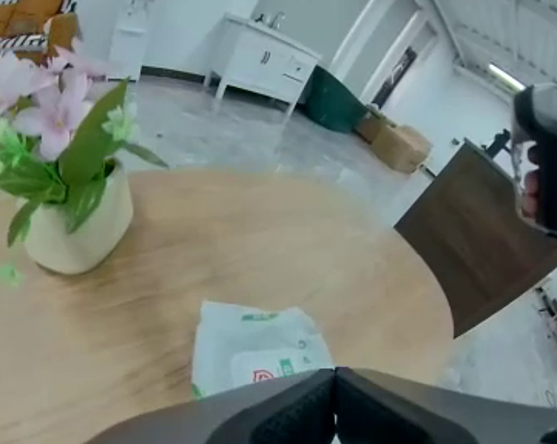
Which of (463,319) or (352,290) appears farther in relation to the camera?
(463,319)

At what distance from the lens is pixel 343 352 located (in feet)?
0.770

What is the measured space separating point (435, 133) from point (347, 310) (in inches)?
218.83

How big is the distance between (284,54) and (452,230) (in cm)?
250.5

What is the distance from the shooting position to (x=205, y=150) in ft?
4.776

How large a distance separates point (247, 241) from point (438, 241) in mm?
640

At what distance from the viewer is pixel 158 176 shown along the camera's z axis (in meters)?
0.370

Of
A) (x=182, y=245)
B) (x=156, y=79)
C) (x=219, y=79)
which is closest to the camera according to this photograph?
(x=182, y=245)

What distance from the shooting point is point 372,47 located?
3.330 meters

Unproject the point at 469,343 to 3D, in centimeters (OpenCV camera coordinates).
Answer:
(116.8, 73.4, 100.0)

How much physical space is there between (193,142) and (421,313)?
5.014ft

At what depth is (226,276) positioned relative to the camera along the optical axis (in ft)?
0.883

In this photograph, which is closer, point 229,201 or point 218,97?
point 229,201

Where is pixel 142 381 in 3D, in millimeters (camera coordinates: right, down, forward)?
(-118, 123, 157)

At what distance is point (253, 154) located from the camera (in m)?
1.653

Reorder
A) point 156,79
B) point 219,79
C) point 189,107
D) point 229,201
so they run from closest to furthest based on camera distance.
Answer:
1. point 229,201
2. point 189,107
3. point 156,79
4. point 219,79

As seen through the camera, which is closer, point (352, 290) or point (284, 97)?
point (352, 290)

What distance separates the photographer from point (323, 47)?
3.056 m

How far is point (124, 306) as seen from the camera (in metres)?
0.201

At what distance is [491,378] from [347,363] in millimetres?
1569

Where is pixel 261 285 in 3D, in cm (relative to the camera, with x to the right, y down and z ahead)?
(-2.2, 7.6, 27.5)

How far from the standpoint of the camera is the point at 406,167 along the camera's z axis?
3451 mm

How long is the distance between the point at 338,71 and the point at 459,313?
3923 mm
